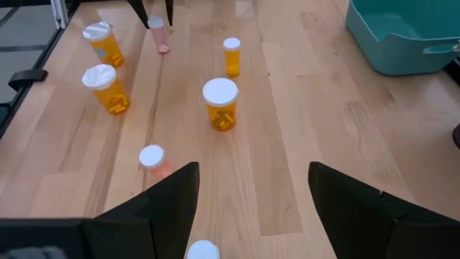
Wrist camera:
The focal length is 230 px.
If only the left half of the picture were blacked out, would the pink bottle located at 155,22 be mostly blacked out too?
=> Yes.
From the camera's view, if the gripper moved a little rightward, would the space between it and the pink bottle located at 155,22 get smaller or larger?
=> Larger.
